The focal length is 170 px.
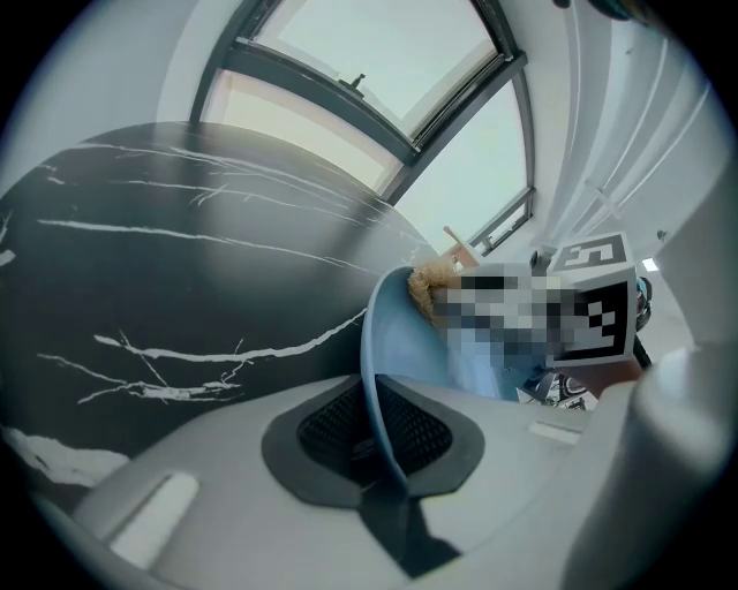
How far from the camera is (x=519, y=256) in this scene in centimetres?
240.1

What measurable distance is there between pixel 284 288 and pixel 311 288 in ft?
0.074

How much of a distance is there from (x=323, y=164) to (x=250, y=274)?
1.291ft

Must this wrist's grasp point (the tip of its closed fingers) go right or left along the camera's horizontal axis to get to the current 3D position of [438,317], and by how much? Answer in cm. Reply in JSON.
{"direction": "right", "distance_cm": 6.8}

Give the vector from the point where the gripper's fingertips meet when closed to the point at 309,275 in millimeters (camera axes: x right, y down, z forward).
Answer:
(-58, -66, 32)

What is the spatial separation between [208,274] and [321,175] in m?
0.308

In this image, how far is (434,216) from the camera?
131.6 cm

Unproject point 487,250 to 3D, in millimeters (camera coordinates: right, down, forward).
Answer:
(2055, -709, 2649)

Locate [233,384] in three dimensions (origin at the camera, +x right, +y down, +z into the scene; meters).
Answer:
(-0.068, 0.047, 0.069)

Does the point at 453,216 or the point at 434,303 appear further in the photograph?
the point at 453,216

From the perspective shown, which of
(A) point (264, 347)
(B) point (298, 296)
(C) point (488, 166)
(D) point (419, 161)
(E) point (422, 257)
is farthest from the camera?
(C) point (488, 166)

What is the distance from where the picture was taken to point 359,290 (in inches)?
6.64

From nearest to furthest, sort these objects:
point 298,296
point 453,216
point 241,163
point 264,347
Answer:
point 264,347, point 298,296, point 241,163, point 453,216

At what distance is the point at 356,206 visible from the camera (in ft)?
0.995

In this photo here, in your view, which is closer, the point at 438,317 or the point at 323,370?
the point at 323,370

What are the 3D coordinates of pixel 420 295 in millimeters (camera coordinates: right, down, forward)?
(55, 4, 183)

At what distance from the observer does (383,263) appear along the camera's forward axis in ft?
0.758

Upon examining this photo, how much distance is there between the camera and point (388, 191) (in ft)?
2.839

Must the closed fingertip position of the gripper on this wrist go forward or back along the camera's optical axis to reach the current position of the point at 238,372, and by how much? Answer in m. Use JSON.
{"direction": "back", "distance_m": 0.037}

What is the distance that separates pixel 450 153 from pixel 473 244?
156.7 centimetres

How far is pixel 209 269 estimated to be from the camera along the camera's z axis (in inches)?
3.58

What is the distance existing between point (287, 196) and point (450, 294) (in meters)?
0.224

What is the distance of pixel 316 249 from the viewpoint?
167mm

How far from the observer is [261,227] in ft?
0.455

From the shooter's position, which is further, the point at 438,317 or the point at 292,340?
the point at 438,317

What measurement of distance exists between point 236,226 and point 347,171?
807 mm

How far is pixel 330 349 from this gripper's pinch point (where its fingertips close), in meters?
0.037
